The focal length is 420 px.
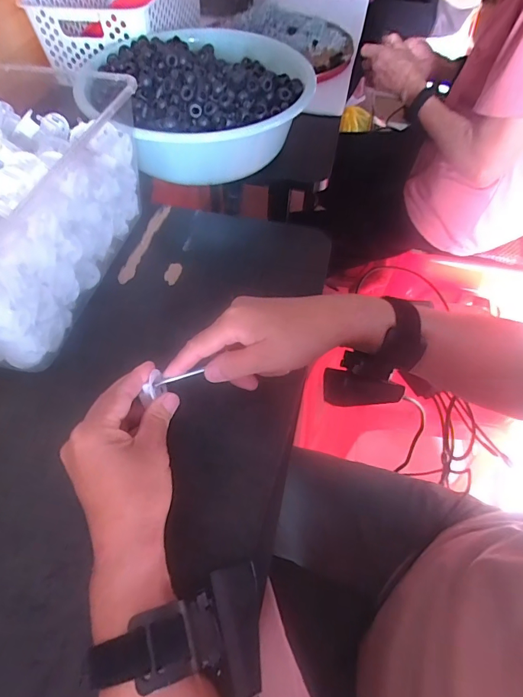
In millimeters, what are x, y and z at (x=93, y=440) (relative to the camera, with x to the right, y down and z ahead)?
(-111, 61, 274)

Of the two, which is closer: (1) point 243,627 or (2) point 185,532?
(1) point 243,627

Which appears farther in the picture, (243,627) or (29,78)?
(29,78)

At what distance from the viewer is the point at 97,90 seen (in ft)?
1.70

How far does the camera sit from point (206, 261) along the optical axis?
1.608 ft

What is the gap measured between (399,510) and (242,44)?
0.68 metres

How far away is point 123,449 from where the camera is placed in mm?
276

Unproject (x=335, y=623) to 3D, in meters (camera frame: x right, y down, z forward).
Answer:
(0.079, 0.293, 0.443)

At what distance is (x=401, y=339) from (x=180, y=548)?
0.23 m

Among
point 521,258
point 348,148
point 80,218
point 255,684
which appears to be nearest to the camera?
point 255,684

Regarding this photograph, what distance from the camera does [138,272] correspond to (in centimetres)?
46.8

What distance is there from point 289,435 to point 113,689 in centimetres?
19.7

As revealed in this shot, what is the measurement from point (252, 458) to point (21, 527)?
17.7 centimetres

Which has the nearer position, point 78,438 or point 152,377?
point 78,438

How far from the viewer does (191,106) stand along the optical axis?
0.48 meters

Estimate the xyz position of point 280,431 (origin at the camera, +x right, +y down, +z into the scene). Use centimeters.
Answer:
(1.6, 7.0, 35.3)

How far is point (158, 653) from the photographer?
21.6cm

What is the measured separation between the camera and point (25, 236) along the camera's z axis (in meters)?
0.32

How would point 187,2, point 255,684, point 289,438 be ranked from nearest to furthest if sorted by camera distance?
point 255,684 → point 289,438 → point 187,2

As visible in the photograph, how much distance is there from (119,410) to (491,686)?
27.5cm

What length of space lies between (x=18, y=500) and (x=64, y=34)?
2.195ft

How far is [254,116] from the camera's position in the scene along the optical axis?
0.49 metres

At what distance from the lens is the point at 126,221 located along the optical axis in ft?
1.59
